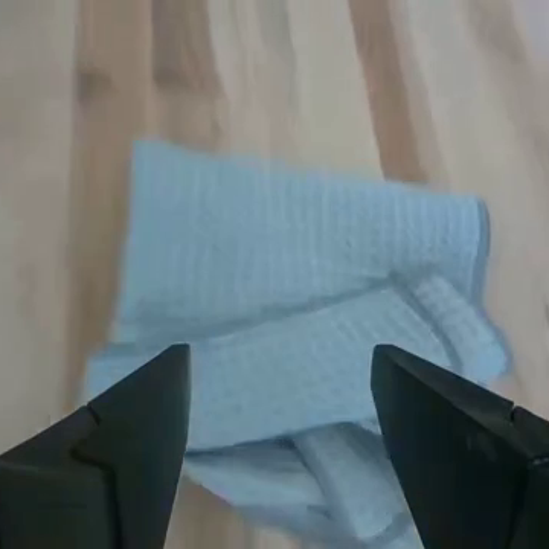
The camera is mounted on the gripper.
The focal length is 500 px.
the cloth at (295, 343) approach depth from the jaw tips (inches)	4.4
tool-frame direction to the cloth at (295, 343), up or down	down
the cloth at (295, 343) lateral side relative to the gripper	right
